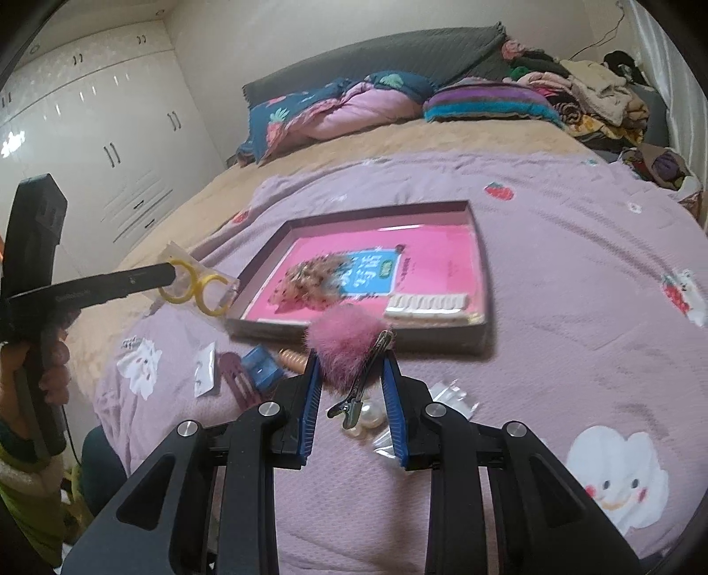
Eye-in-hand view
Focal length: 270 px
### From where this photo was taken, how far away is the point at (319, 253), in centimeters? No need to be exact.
41 cm.

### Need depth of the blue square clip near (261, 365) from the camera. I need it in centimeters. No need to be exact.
25 cm.

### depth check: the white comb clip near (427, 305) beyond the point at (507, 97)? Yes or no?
No.

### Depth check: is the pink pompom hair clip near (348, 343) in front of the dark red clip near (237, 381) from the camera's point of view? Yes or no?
Yes.

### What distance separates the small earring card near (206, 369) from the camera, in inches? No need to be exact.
11 in.

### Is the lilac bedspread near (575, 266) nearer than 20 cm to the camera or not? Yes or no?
No.

